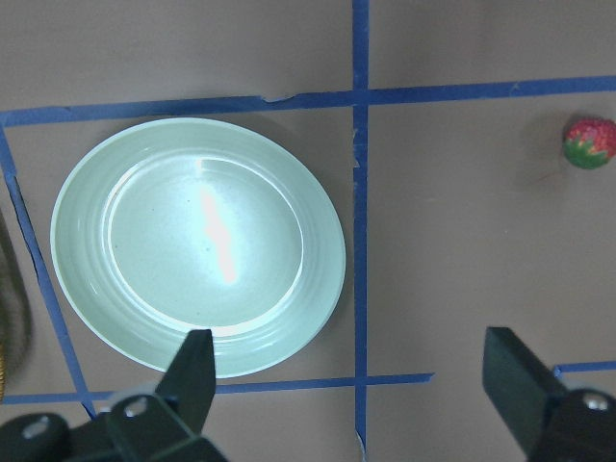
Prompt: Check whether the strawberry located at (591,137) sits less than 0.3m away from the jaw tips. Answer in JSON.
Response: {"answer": true}

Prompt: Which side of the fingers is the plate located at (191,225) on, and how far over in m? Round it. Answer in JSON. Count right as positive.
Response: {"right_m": -0.10}

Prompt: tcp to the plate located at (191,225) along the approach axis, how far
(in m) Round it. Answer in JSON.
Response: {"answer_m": 0.16}

